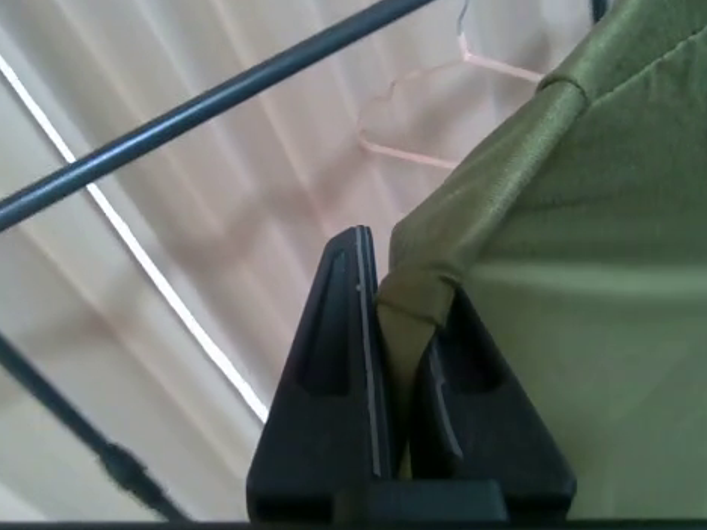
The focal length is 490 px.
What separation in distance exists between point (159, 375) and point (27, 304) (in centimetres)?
24.3

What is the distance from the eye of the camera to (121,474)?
534 millimetres

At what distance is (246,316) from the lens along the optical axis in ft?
2.861

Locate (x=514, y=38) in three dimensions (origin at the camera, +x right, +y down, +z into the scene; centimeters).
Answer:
(27.4, -38.9, 85.1)

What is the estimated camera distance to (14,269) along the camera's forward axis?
0.685 m

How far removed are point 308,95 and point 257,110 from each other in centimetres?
8.2

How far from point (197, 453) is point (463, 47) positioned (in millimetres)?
889

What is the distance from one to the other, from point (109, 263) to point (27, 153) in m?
0.185

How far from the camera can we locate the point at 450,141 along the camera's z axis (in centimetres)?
88.5

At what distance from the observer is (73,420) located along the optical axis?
1.685 feet

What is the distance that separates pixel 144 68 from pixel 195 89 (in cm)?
7.0

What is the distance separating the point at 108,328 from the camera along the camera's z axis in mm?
784

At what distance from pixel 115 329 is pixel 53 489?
1.136ft

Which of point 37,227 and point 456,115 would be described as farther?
point 456,115

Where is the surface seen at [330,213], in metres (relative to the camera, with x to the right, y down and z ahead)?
(-0.042, -0.088, 0.850)

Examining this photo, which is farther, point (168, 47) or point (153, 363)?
point (153, 363)

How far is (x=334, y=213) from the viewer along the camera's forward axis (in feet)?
2.799

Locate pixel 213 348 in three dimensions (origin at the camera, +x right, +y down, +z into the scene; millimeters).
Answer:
(-248, 146, 866)

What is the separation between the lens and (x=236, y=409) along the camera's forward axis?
945mm

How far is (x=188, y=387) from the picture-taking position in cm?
88.8
